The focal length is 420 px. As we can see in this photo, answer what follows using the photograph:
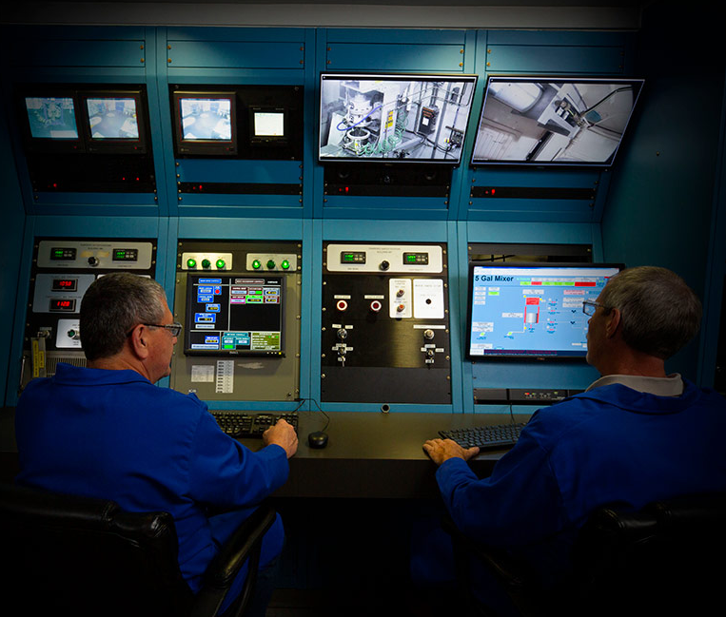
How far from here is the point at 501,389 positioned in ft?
6.39

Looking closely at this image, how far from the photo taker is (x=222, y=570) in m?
1.01

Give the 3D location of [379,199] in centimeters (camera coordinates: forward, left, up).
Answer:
(210, -8, 54)

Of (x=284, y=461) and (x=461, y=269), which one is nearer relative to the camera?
(x=284, y=461)

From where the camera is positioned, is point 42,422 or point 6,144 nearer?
point 42,422

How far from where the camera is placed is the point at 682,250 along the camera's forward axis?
1619 millimetres

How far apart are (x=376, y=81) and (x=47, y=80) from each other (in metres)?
1.50

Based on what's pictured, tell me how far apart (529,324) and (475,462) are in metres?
0.80

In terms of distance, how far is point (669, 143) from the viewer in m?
1.72

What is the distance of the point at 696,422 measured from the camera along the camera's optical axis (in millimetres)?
922

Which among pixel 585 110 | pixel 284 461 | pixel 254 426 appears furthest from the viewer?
pixel 585 110

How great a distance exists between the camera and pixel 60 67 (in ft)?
6.43

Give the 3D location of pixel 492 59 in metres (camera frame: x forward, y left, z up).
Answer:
(1.95, -0.59, 1.14)

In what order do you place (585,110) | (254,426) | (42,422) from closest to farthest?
1. (42,422)
2. (254,426)
3. (585,110)

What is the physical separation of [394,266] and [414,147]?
56 cm

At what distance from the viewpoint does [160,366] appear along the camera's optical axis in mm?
1226

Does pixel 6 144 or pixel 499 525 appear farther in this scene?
pixel 6 144

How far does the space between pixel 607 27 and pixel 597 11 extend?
84 millimetres

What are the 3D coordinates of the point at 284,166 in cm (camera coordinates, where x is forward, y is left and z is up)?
(205, 38, 68)

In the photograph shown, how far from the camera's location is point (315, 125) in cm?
199

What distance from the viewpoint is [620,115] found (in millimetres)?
1920

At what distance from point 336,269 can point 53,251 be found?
136cm

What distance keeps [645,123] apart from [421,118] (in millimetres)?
992
